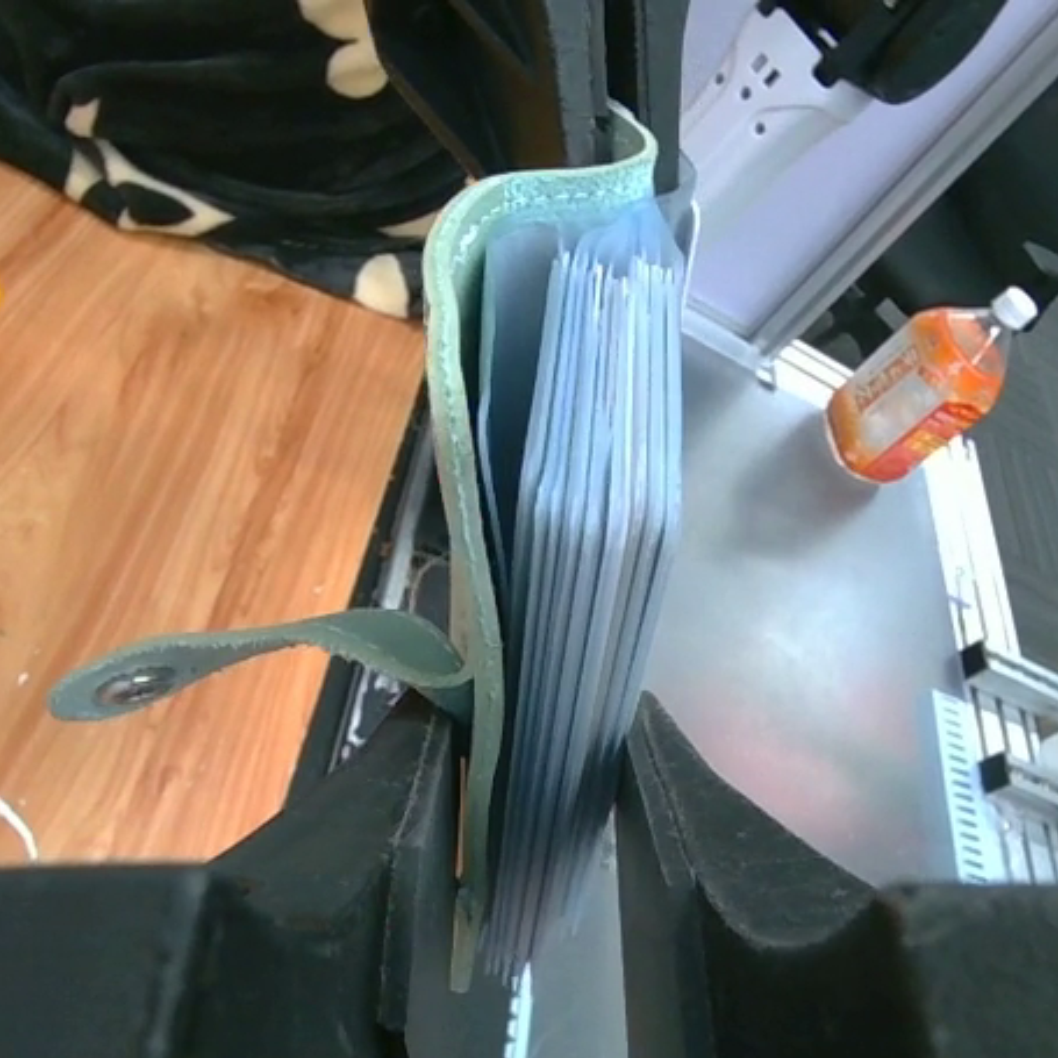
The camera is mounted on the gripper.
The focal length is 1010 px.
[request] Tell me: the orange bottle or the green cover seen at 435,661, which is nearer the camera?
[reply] The green cover.
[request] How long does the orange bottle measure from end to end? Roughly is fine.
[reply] 21 centimeters.
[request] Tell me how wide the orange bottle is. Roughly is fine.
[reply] 10 centimeters.
